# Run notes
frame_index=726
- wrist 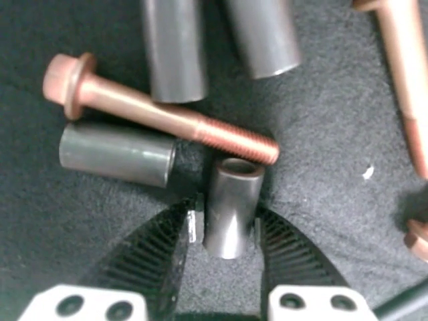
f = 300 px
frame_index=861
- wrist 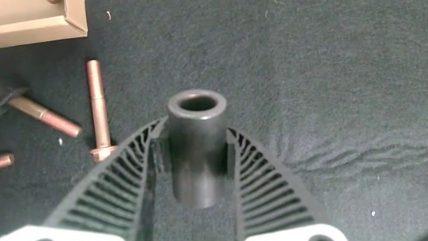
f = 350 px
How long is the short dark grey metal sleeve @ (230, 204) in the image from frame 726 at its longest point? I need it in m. 0.042
